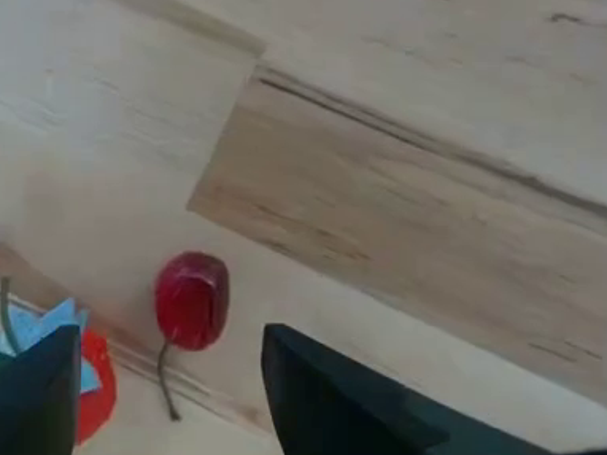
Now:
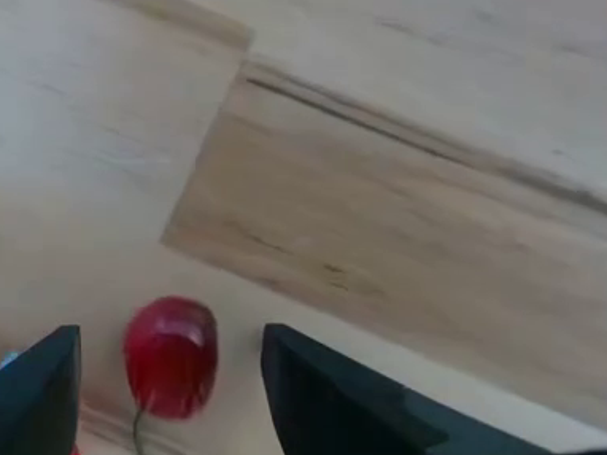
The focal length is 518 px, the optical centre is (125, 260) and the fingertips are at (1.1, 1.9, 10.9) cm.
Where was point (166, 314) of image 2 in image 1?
[189, 265]
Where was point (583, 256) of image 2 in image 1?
[529, 229]
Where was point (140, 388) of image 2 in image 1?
[166, 323]
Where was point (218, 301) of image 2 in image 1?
[231, 257]
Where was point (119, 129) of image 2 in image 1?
[155, 117]
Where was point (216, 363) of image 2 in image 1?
[228, 304]
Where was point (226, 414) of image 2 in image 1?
[234, 349]
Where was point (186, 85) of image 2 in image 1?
[211, 83]
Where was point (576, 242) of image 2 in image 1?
[523, 218]
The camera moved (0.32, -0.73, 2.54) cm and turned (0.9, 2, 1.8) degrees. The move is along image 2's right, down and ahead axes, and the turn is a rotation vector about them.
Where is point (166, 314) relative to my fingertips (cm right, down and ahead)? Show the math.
In image 1: (189, 265)
Lens distortion: small
With the camera's turn undone = (189, 265) rotated by (-0.9, -2, -1.8) degrees = (171, 271)
Shift in y = 271 − 314 = -43 px
Pixels from centre = 271 − 260 = 11 px
Depth = (focal length × move down − pixels from centre × move ahead) ÷ shift = (518 × (-0.73) − 11 × 2.54) ÷ (-43) = (-378.14 − 27.94) ÷ (-43) = -406.08 ÷ (-43) = 9.4 cm
Right of the camera = (x − centre x) × depth ÷ focal length = (166 − 125) × 9.4 ÷ 518 = 0.7 cm
Down from the camera = (y − centre y) × depth ÷ focal length = (314 − 260) × 9.4 ÷ 518 = 1.0 cm
Offset = (right, down, depth) − fingertips = (0.7, 1.0, 9.4) − (1.1, 1.9, 10.9) = (-0.4, -0.9, -1.5) cm
Would closing now pinch that exact spot? maybe
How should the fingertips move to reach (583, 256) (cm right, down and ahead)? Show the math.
In image 1: (529, 229)
Lens distortion: small
With the camera's turn undone = (529, 229) rotated by (-0.9, -2, -1.8) degrees = (499, 226)
Shift in x = 499 − 583 = -84 px
Pixels from centre = 499 − 125 = 374 px
Depth = (focal length × move right − pixels from centre × move ahead) ÷ shift = (518 × 0.32 − 374 × 2.54) ÷ (-84) = (165.76 − 949.96) ÷ (-84) = -784.2 ÷ (-84) = 9.3 cm
Right of the camera ≈ 8.4 cm
Down from the camera ≈ -0.1 cm
Offset = (right, down, depth) − fingertips = (8.4, -0.1, 9.3) − (1.1, 1.9, 10.9) = (7.3, -2.0, -1.6) cm
Would closing now pinch that exact spot? no
